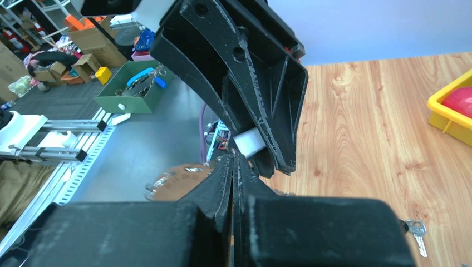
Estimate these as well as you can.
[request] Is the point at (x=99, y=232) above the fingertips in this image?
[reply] No
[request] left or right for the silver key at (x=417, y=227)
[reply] Right
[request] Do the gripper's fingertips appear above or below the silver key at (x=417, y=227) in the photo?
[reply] Above
